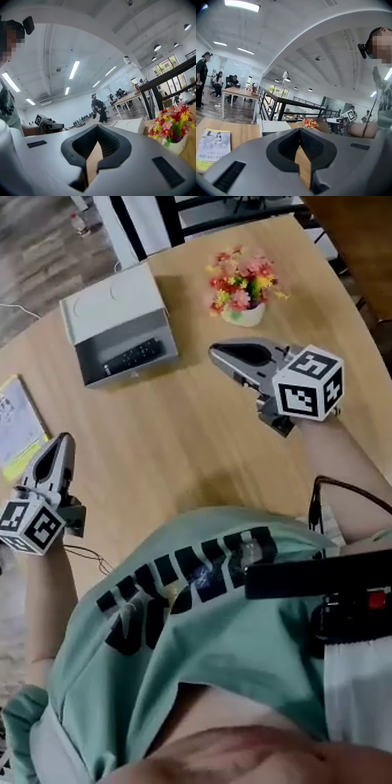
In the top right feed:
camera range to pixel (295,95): 680.1 cm
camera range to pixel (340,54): 181.2 cm
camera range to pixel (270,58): 414.6 cm
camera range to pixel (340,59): 210.6 cm
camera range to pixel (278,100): 86.0 cm
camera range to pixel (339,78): 367.7 cm
